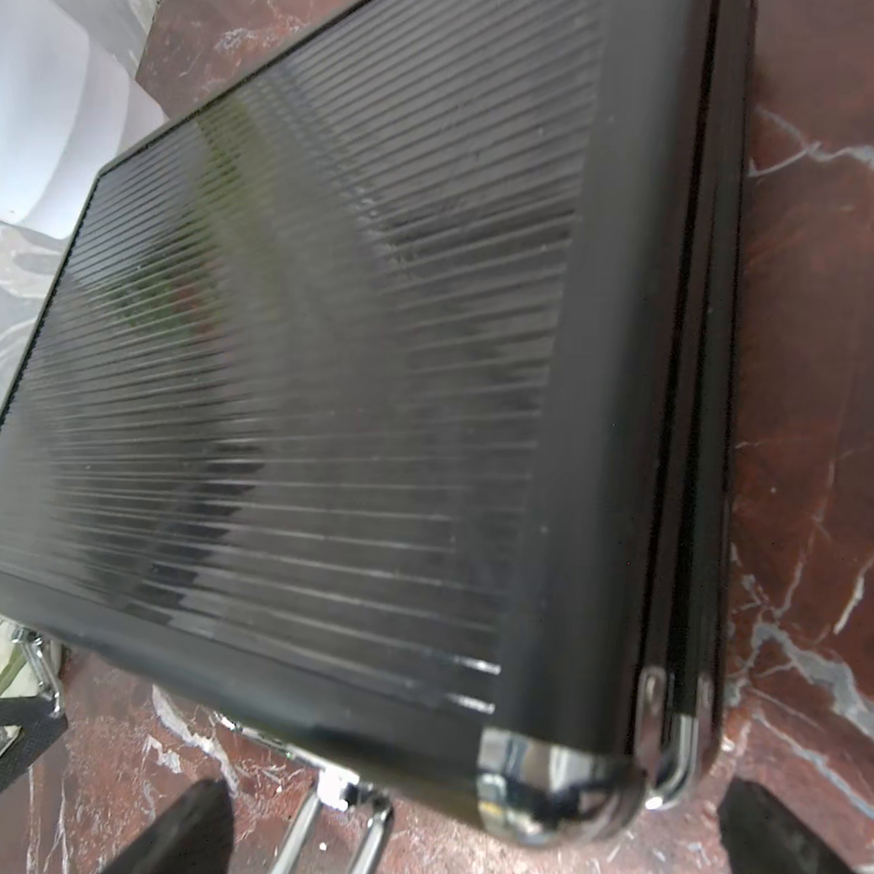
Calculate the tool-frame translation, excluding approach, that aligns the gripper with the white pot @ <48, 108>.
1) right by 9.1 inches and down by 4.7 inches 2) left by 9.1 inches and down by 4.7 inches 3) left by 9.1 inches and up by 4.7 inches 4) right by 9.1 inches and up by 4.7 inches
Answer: 3
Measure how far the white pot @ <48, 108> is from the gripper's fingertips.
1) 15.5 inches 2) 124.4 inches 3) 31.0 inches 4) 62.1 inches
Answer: 1
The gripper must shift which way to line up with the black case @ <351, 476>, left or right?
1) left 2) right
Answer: 1
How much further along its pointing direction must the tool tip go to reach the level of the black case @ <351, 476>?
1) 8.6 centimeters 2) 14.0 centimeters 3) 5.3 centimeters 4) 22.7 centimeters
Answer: 3
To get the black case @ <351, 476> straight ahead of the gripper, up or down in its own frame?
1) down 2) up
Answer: 2
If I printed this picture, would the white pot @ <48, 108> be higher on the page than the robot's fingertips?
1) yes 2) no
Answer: 1
